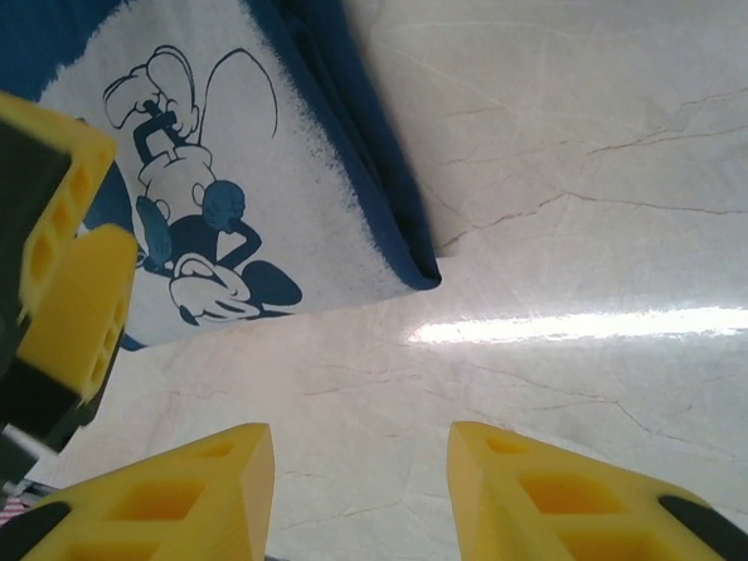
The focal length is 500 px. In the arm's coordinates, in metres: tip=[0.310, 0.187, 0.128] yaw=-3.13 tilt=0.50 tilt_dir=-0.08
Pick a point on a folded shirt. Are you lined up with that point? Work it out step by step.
Folded shirt: at (268, 172)
Where the gripper would land: (505, 241)
Gap right in the picture ≈ -0.079 m
Gap up in the picture ≈ 0.027 m
Picture right, in the arm's axes = (cos(yaw), sin(yaw)) = (cos(-3.13), sin(-3.13)) = (-1.000, -0.012)
Picture up, in the arm's axes = (-sin(yaw), cos(yaw)) = (0.012, -1.000)
Move = gap right * picture right + gap up * picture up = -0.079 * (-1.000, -0.012) + 0.027 * (0.012, -1.000) = (0.079, -0.026) m
Target = tip + move = (0.310, 0.187) + (0.079, -0.026) = (0.389, 0.161) m
Length of the move = sqrt(0.079^2 + (-0.026)^2) = 0.083 m
Lined up (within 0.02 m)? 0.083 >= 0.02, so no
